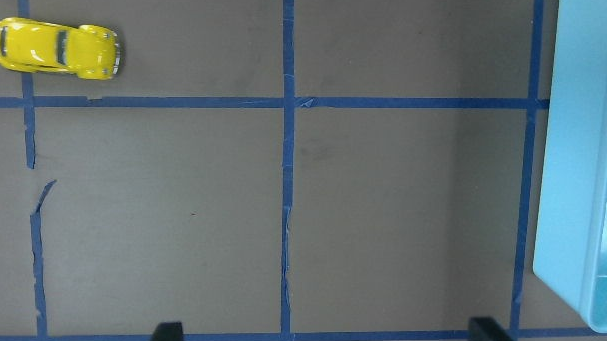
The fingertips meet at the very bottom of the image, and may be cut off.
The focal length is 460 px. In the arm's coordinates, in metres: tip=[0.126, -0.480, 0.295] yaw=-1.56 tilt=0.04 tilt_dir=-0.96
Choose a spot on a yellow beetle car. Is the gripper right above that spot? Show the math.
Yellow beetle car: at (24, 44)
Spot straight below the gripper: (292, 198)
Gap right in the image ≈ -0.232 m
Gap up in the image ≈ 0.147 m
Image right, in the arm's axes = (cos(yaw), sin(yaw)) = (cos(-1.56), sin(-1.56)) = (0.011, -1.000)
Image up, in the arm's axes = (-sin(yaw), cos(yaw)) = (1.000, 0.011)
Move = gap right × image right + gap up × image up = -0.232 × (0.011, -1.000) + 0.147 × (1.000, 0.011) = (0.144, 0.234) m
Target = tip + move = (0.126, -0.480) + (0.144, 0.234) = (0.270, -0.246) m
Length of the move = √(0.144² + 0.234²) = 0.275 m
Lined up (within 0.02 m)? 0.275 ≥ 0.02, so no
